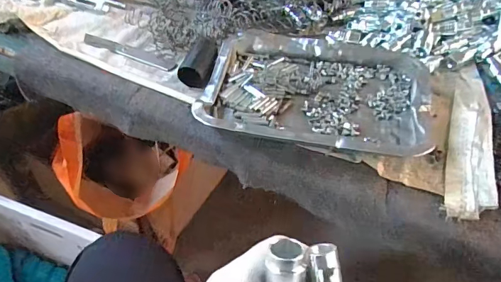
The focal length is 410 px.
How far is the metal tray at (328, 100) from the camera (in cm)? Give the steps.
Edge pixels: (191, 106), (434, 141)
Actual span parallel to the image plane ≈ 28.6 cm
Apparent span = √((434 - 191)² + (141 - 106)²) = 246 px
Depth = focal length · actual span / apparent span = 410 · 28.6 / 246 = 47.7 cm
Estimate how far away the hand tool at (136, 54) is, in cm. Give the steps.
Edge pixels: (84, 36), (176, 68)
Actual span parallel to the image plane ≈ 12.9 cm
Apparent span = √((176 - 84)² + (68 - 36)²) = 97 px
Depth = focal length · actual span / apparent span = 410 · 12.9 / 97 = 54.5 cm
